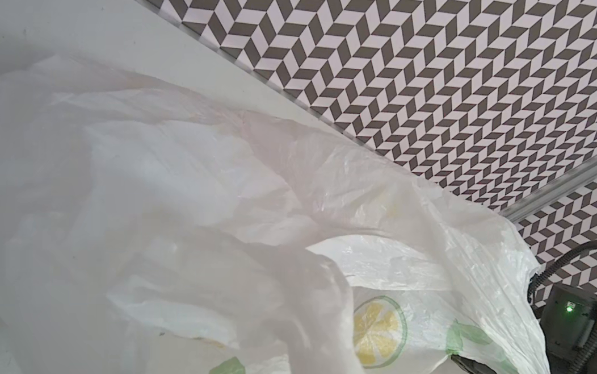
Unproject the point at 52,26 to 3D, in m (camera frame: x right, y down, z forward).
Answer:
(-0.222, -0.132, 0.422)

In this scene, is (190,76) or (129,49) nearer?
(129,49)

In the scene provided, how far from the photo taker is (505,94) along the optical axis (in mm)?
632

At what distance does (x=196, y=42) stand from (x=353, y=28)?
8.14 inches

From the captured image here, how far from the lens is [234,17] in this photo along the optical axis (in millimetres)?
540

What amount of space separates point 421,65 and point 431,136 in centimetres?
14.1

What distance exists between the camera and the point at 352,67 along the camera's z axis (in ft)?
1.94

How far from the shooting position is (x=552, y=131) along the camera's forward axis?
689mm

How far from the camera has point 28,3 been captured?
1.377 feet

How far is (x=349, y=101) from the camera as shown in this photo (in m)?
0.63

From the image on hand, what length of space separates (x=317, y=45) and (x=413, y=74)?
0.508 feet

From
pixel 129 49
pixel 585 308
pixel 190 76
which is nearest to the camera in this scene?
pixel 585 308

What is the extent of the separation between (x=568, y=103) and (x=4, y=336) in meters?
0.80

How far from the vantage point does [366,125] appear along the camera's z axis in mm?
668

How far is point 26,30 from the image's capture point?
0.40 meters

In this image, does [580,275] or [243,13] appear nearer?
[243,13]

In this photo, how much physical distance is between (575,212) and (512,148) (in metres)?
0.22

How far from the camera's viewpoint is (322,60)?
58.3 centimetres

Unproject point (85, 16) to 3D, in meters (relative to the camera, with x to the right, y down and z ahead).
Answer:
(-0.208, -0.154, 0.454)

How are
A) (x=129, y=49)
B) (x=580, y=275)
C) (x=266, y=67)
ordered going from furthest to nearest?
(x=580, y=275) → (x=266, y=67) → (x=129, y=49)

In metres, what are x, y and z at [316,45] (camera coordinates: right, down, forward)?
(0.032, -0.179, 0.567)

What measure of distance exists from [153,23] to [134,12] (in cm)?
2.0
